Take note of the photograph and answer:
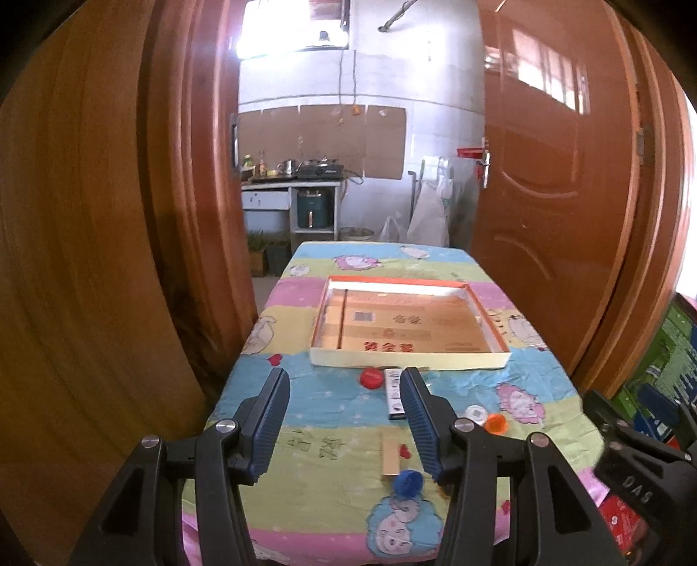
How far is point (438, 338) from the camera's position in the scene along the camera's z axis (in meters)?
0.421

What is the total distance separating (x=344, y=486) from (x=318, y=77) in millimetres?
2545

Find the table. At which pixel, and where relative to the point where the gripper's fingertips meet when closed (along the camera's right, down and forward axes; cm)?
[331, 405], offset (-1.8, 8.9, 18.2)

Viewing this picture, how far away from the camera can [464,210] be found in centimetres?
166.2

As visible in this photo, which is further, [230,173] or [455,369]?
[455,369]

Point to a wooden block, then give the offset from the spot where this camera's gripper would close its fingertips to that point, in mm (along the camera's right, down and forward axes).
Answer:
(390, 457), offset (48, 130, 120)

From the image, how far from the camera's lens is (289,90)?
1.708 m

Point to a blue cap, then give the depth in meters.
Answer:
(407, 482), 0.208 meters

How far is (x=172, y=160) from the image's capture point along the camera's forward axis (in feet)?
0.711

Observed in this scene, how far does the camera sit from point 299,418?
29.3 cm

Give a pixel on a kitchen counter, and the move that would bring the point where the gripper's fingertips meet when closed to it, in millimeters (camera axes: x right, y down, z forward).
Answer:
[292, 183], offset (-364, -854, 1526)

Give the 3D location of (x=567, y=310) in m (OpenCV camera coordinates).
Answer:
(0.643, 0.017, 0.581)

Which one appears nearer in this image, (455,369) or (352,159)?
(455,369)

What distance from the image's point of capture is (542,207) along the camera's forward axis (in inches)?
26.14

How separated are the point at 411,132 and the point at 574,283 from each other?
193.7cm

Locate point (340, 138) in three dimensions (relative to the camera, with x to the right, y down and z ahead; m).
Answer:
(-0.053, -1.396, 1.941)

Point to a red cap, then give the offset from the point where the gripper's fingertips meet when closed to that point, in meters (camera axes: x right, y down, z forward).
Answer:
(370, 378), offset (0.032, 0.062, 0.211)

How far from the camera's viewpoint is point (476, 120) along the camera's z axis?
1752 millimetres

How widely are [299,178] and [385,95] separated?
109.6 centimetres

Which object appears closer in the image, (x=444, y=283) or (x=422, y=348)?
(x=422, y=348)

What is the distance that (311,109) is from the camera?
5.921 feet

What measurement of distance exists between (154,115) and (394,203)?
86.42 inches

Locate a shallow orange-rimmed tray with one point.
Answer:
[410,362]
